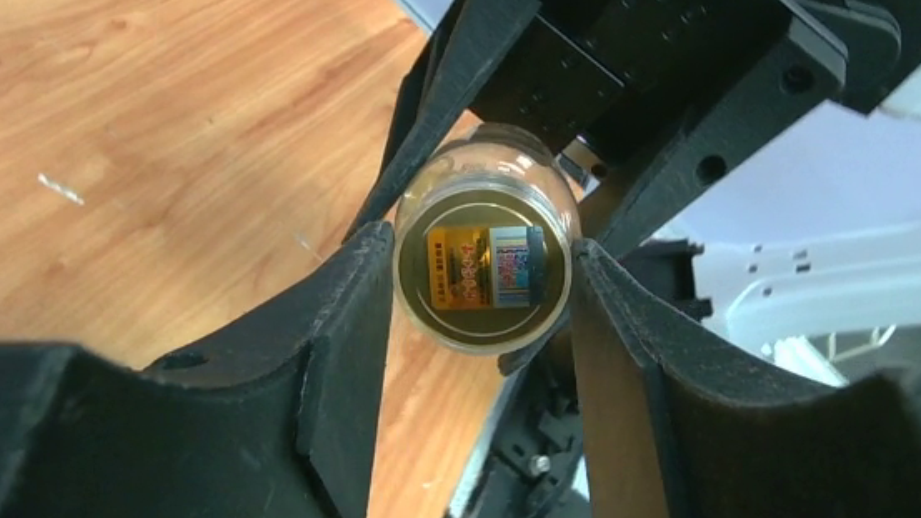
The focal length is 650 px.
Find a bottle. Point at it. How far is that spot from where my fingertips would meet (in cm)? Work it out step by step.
Where the fingertips would meet: at (483, 247), depth ~ 14.9 cm
Bottle: at (485, 217), depth ~ 14.0 cm
Forward = object depth - fingertip depth = 14.0 - 14.9 = -0.9 cm
Right of the fingertips ~ 0.1 cm
Down from the fingertips ~ -0.7 cm
Straight-line distance = sqrt(forward**2 + right**2 + down**2) = sqrt((-0.9)**2 + 0.1**2 + (-0.7)**2) = 1.1 cm
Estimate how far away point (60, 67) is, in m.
0.394
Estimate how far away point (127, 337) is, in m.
0.339
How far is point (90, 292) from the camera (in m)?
0.339
